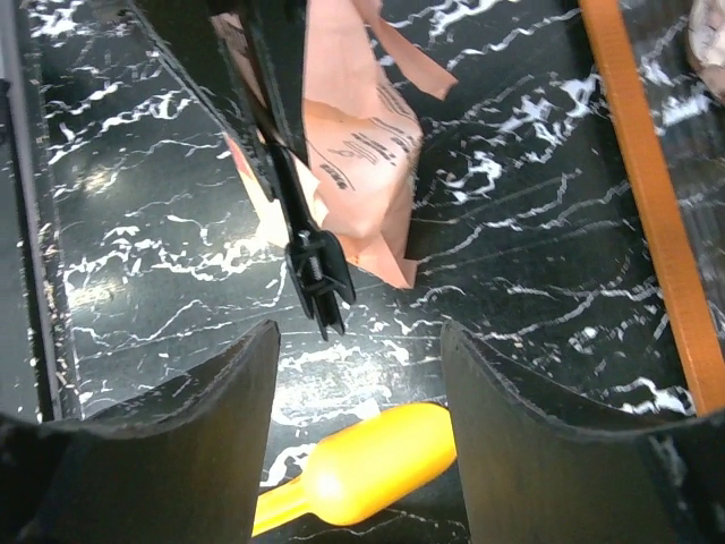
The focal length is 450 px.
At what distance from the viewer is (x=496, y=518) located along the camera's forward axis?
90mm

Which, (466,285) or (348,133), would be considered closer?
(348,133)

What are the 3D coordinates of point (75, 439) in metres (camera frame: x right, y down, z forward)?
(-0.030, 0.017, 0.045)

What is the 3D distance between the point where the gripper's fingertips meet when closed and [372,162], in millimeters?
115

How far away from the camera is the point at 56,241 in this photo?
0.416 meters

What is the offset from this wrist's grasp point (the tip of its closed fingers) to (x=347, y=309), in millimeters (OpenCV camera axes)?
(-13, 6, 194)

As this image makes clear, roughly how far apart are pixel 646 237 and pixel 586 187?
52 mm

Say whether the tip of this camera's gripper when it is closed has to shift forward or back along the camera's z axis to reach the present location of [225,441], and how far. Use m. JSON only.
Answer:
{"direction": "back", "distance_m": 0.057}

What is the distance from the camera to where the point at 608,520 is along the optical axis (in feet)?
0.180

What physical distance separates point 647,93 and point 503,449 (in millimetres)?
325

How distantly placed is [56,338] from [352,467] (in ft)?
1.011

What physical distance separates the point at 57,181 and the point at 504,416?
1.580 ft

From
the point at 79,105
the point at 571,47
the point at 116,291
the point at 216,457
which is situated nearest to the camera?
the point at 216,457

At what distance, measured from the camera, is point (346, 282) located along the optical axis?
190mm

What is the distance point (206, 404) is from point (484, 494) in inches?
2.50

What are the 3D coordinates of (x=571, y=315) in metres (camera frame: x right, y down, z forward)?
(0.142, 0.027, 0.307)

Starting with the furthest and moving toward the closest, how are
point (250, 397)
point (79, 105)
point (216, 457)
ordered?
point (79, 105)
point (250, 397)
point (216, 457)

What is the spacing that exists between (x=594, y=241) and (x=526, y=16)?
0.180 metres

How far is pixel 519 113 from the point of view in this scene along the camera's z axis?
329 mm

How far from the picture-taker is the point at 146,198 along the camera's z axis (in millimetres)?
395

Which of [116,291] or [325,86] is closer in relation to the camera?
[325,86]

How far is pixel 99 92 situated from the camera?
42.0 centimetres

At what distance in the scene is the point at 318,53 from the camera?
0.226 meters

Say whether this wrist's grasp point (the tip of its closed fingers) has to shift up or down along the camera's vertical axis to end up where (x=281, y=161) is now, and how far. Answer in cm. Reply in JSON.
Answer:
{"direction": "up", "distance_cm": 6.6}

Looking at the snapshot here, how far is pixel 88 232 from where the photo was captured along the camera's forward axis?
1.333 ft

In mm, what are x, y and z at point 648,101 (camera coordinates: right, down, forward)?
(198, -123, 308)
